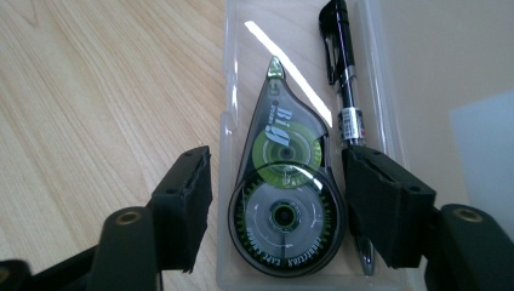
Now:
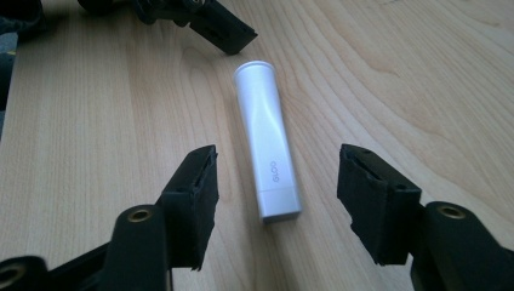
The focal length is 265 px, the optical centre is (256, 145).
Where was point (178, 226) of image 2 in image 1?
on the gripper
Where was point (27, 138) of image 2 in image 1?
out of view
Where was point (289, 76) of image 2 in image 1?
out of view
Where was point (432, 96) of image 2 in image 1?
out of view
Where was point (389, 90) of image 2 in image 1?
out of view
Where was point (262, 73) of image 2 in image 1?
out of view
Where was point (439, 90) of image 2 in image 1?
out of view
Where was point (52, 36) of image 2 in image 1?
out of view
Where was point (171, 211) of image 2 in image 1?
on the gripper
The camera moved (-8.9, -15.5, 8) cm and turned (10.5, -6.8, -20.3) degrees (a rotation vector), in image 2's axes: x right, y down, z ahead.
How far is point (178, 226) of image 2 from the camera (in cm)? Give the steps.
Same point in image 1: it moves with the camera, so can't triangulate
Estimated depth ~ 7.0 cm
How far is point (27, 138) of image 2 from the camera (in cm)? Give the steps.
Same point in image 1: out of view, so can't triangulate
Estimated depth ~ 16.3 cm
